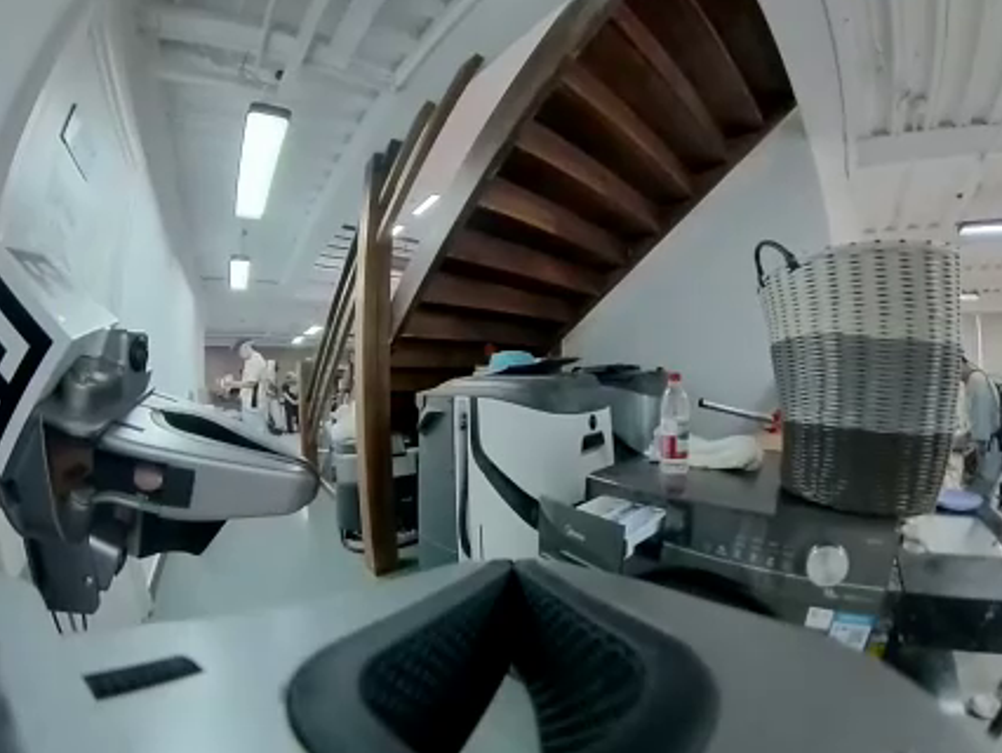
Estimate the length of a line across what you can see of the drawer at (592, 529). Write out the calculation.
Physical size ≈ 19.8 cm
Edges: (538, 517), (644, 541)
Size in pixels = √((644 − 538)² + (541 − 517)²) = 109 px
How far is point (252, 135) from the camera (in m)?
1.253
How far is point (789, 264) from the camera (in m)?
0.480
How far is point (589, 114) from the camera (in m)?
1.144
